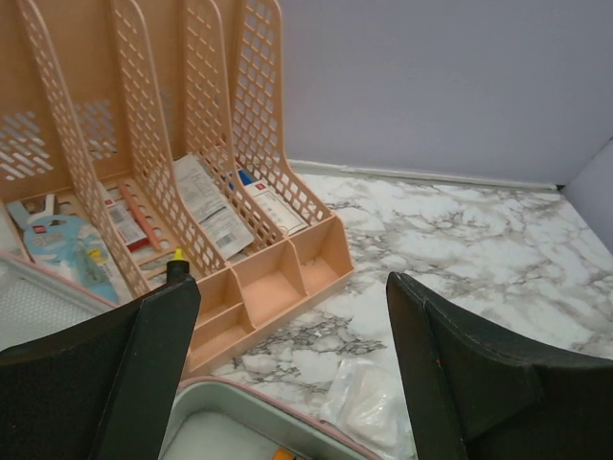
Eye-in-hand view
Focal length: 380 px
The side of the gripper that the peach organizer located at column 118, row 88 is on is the left.
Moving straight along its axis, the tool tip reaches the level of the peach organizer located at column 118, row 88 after 34.3cm.
